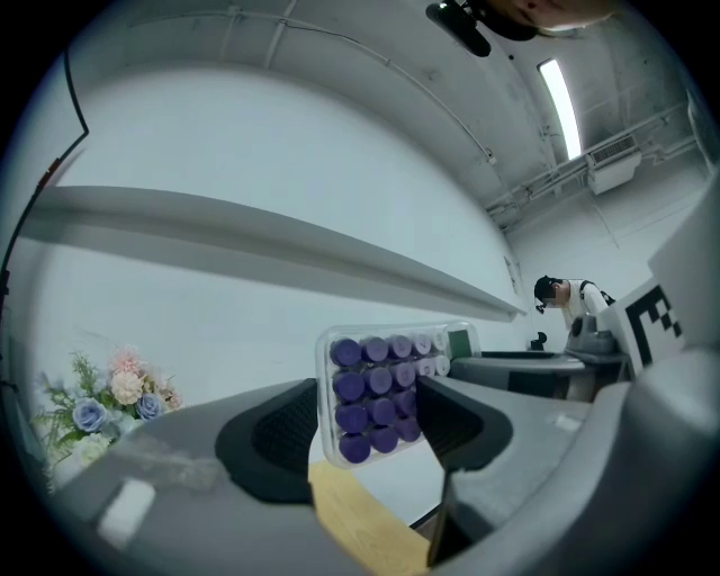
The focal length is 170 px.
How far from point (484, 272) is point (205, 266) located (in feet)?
5.194

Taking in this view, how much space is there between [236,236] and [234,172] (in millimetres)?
199

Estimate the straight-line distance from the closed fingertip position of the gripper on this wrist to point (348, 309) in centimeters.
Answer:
51.4

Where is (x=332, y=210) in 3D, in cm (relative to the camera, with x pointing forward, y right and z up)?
(50.7, -9.8, 25.1)

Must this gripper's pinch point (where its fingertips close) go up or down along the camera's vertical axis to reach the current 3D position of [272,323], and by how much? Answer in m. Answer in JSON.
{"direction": "down", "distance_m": 0.048}

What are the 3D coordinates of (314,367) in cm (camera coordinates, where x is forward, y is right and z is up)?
(49.7, -15.3, -24.5)

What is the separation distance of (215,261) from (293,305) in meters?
0.281

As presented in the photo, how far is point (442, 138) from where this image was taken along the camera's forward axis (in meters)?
1.299

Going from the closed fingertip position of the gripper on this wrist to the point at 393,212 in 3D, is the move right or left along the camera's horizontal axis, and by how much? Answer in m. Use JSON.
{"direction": "right", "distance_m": 0.121}

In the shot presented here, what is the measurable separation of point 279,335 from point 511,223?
359.2 cm

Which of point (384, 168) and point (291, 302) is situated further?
point (384, 168)

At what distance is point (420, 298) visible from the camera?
0.861 m

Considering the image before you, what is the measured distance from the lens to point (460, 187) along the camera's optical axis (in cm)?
165.5

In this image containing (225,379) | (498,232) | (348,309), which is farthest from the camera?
(498,232)

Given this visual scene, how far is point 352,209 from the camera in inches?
21.93

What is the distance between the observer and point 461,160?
1.487 meters

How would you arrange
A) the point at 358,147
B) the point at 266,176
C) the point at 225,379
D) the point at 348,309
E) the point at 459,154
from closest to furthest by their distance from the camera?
the point at 225,379 < the point at 266,176 < the point at 348,309 < the point at 358,147 < the point at 459,154

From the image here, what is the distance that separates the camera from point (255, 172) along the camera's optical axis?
0.398 meters

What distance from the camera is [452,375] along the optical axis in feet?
0.390

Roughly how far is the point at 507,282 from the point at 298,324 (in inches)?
84.55

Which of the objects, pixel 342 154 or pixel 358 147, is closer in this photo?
pixel 342 154

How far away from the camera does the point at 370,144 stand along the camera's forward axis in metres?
0.815

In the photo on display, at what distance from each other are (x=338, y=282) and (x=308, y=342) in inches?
9.40

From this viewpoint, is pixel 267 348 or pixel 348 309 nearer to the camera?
pixel 267 348

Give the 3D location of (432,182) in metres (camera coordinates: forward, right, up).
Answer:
(1.125, 0.532, 0.823)

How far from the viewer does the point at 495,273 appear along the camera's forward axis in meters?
1.341

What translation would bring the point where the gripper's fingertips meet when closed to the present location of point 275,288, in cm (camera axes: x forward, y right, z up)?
(39.0, -28.6, 5.7)
